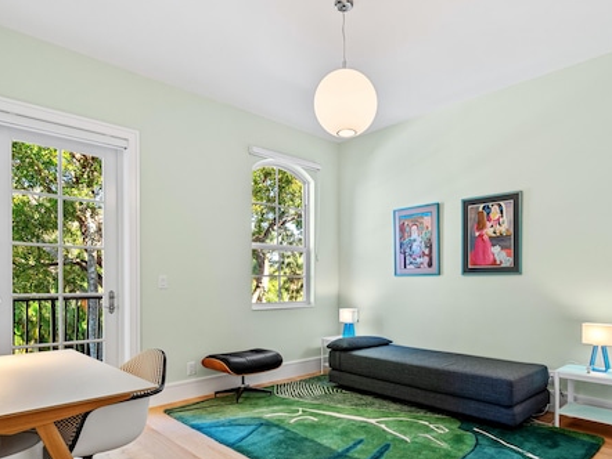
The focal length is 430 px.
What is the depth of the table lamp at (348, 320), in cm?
491.4
